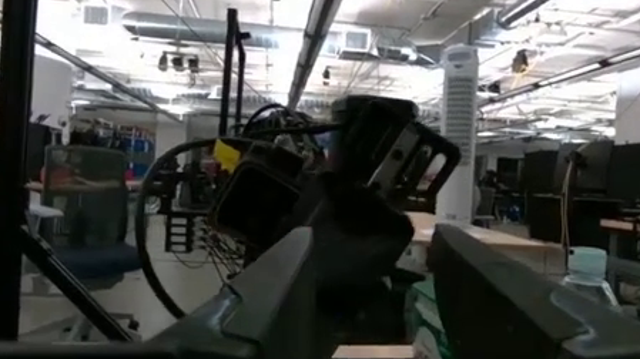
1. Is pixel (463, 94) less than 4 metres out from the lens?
Yes.
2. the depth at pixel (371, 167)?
0.24 metres.
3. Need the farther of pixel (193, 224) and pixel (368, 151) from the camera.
Pixel (193, 224).
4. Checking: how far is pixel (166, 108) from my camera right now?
5.48 metres.
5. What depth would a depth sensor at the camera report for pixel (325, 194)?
0.23 metres.
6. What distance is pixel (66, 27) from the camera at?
4.88 metres.
